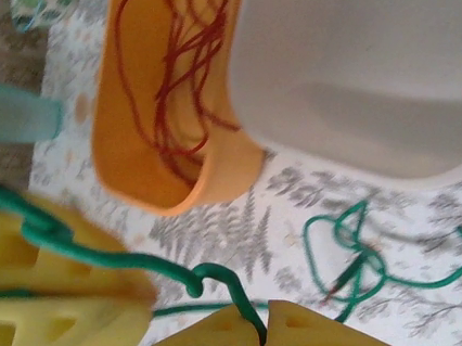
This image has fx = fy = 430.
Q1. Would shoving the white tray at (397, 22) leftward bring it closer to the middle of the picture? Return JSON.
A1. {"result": "yes"}

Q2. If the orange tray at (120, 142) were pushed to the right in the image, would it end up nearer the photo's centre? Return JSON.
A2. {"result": "yes"}

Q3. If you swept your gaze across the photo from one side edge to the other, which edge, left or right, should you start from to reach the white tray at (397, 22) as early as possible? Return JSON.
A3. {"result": "right"}

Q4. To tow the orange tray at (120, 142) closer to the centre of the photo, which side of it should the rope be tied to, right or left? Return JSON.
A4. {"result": "right"}

